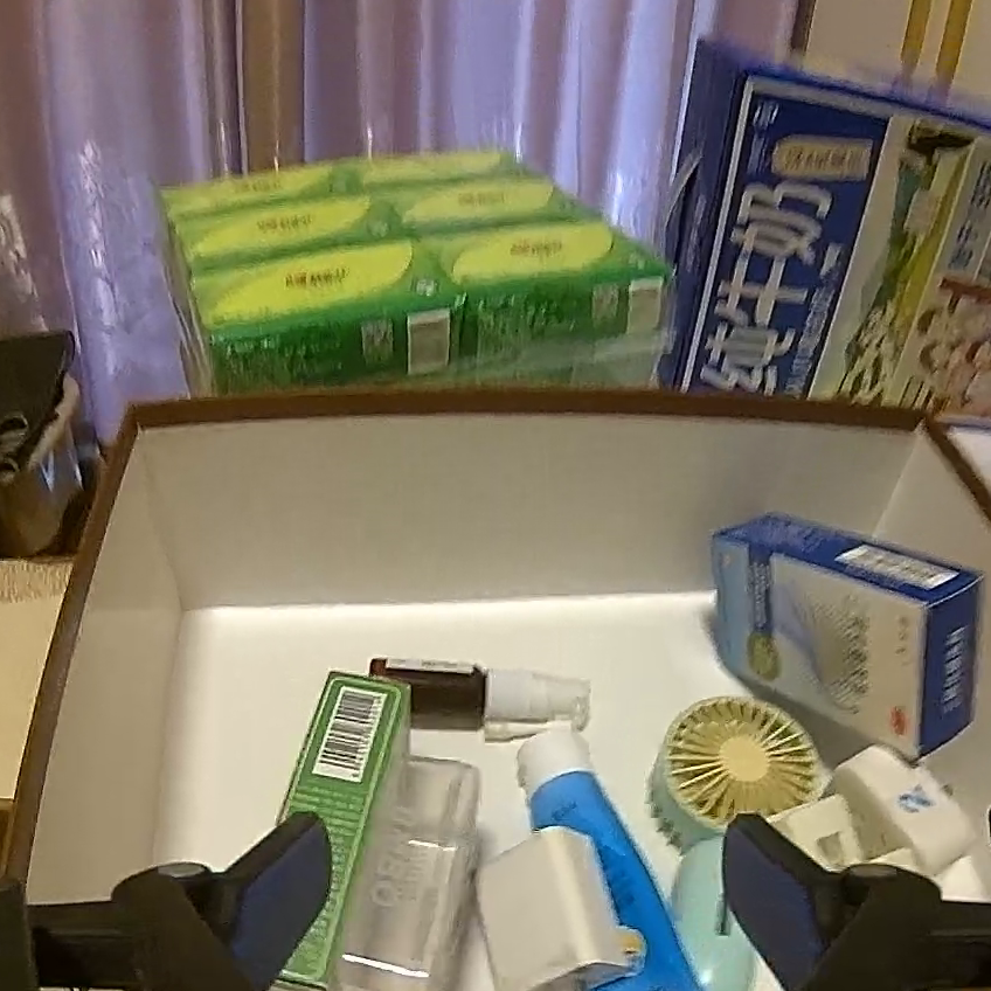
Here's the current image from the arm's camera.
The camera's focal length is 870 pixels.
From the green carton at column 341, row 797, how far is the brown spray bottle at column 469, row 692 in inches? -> 3.6 in
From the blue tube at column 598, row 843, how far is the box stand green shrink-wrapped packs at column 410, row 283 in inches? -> 11.8 in
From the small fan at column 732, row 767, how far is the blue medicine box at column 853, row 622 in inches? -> 2.8 in
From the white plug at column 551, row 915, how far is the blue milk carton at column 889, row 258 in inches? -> 17.0 in
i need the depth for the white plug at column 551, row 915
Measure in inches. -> 10.7 in
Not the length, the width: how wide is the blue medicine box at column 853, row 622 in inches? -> 2.9 in
